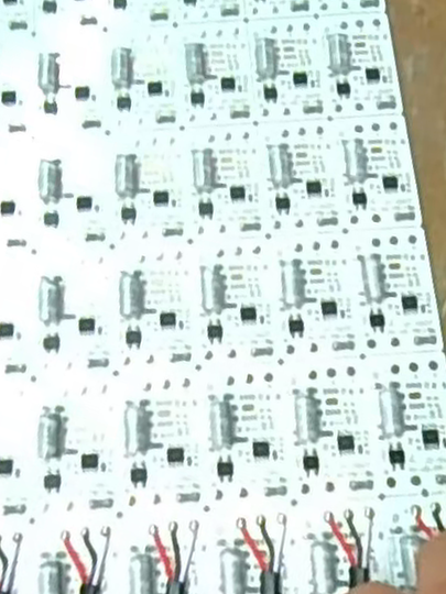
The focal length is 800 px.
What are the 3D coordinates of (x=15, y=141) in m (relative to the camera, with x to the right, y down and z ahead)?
(-0.071, -0.053, 0.268)

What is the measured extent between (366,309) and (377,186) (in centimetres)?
4.2

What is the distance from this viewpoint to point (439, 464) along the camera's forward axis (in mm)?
254

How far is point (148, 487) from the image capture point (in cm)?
25.1

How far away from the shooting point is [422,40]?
279 mm

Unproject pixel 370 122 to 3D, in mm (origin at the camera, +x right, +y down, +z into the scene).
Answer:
(51, -60, 272)

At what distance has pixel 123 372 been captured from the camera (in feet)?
0.841

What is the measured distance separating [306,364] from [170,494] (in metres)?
0.056

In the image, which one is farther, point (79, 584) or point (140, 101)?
point (140, 101)

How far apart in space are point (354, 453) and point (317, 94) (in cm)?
11.8

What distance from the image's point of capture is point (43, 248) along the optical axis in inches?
10.30

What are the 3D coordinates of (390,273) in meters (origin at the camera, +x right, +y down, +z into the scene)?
(0.054, -0.008, 0.263)

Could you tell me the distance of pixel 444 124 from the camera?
0.900 feet

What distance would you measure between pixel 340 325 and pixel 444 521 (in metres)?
0.063

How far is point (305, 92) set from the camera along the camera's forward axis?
273 millimetres

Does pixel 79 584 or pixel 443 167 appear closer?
pixel 79 584

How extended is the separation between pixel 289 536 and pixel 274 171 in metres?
0.111

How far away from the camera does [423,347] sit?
0.853 feet

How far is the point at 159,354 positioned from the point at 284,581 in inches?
2.87

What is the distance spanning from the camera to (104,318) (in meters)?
0.258
